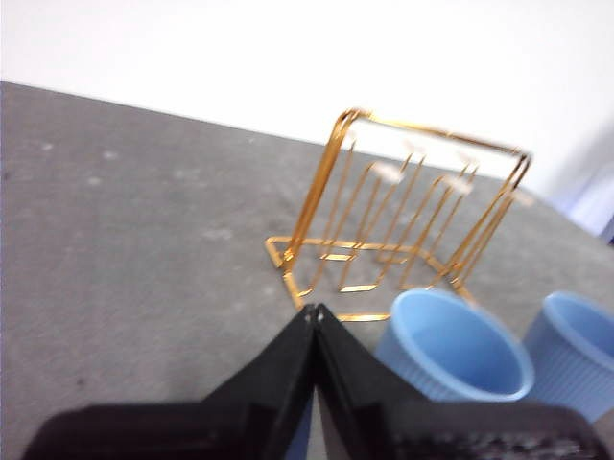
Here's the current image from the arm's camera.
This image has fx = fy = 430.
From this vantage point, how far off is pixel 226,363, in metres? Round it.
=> Maybe 0.32 metres.
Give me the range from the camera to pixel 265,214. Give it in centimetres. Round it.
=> 53 centimetres or so.
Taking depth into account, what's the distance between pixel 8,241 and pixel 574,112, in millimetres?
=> Just about 1157 millimetres.
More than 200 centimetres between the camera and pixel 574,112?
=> No.
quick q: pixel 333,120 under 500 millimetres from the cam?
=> No.
